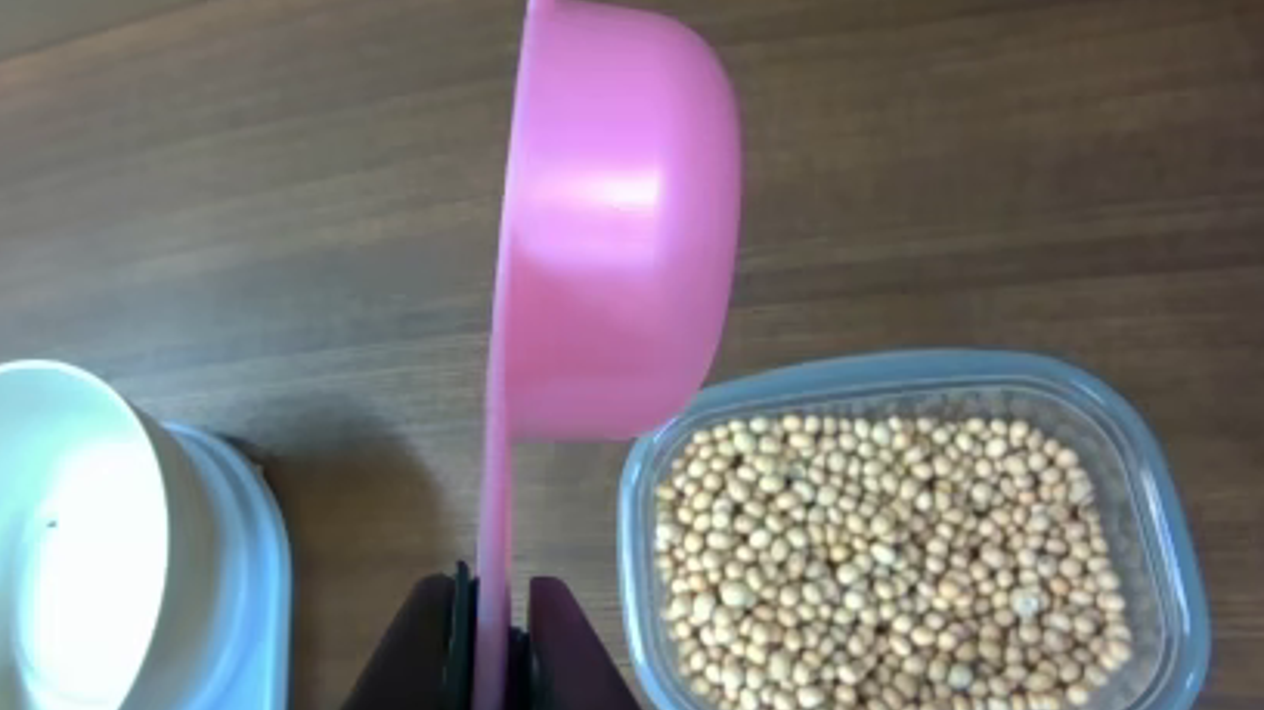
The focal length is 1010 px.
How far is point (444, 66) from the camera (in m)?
0.515
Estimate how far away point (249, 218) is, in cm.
52.7
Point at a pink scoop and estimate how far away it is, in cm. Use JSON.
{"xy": [618, 227], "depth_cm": 9.8}
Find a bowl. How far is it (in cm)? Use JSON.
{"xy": [915, 382], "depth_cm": 31.4}
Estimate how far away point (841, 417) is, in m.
0.333
